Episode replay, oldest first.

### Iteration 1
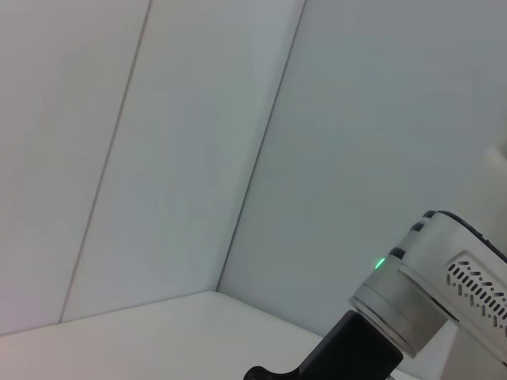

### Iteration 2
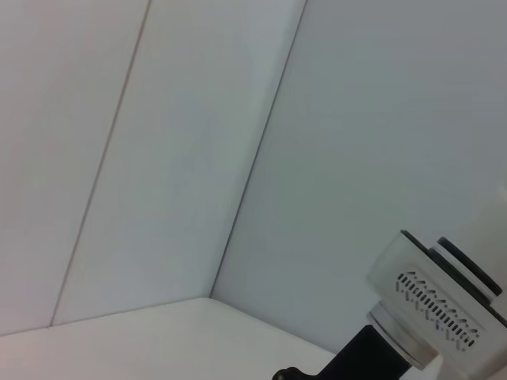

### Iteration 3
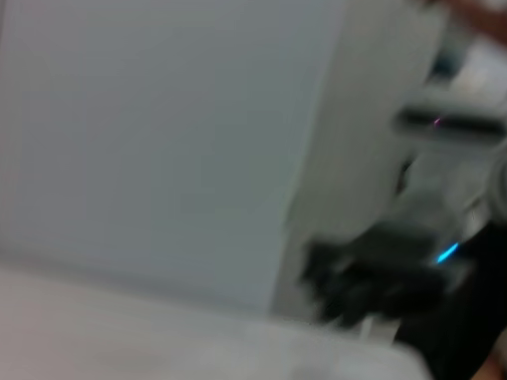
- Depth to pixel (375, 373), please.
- The distance between the lens and pixel (375, 373) is 734 mm.
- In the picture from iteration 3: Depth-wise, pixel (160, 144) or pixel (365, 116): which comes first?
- In the depth comparison of pixel (160, 144) and pixel (365, 116), the closer one is pixel (160, 144).
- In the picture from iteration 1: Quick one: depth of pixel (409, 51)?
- Measured from the camera, pixel (409, 51) is 955 mm away.
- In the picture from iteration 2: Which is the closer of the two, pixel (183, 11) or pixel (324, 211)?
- Comparing how far pixel (183, 11) and pixel (324, 211) are from the camera, the nearer is pixel (183, 11).
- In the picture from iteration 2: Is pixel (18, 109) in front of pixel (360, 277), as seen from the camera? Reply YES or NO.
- YES.
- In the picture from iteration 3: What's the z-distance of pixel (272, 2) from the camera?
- Seen from the camera, pixel (272, 2) lies at a depth of 739 mm.
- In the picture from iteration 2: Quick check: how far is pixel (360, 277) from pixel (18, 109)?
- The segment joining pixel (360, 277) and pixel (18, 109) has a length of 599 mm.
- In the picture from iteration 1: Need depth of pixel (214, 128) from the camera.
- The scene depth at pixel (214, 128) is 885 mm.
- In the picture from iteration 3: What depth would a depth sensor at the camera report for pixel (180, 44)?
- The distance from the camera to pixel (180, 44) is 749 mm.
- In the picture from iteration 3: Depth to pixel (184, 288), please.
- Measured from the camera, pixel (184, 288) is 801 mm away.
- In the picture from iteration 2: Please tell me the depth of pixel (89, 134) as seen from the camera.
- Relative to the camera, pixel (89, 134) sits at a depth of 657 mm.
